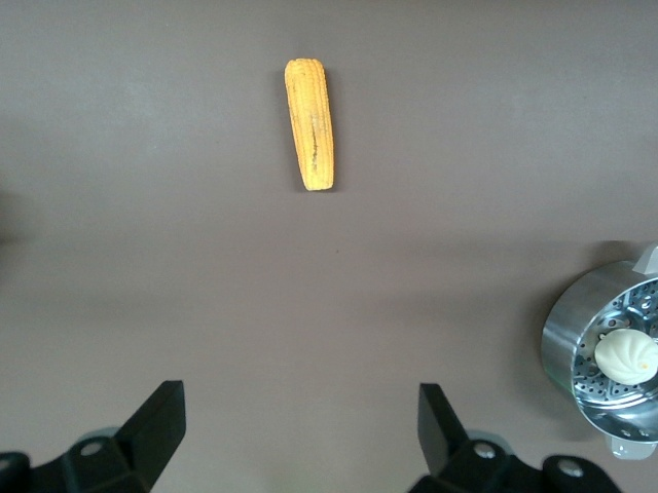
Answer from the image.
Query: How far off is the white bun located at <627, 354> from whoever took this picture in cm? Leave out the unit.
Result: 55.1
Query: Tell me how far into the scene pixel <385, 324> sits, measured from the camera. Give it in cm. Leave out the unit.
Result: 57.4
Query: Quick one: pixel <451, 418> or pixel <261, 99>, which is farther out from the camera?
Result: pixel <261, 99>
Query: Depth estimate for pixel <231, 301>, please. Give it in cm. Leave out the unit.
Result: 56.3
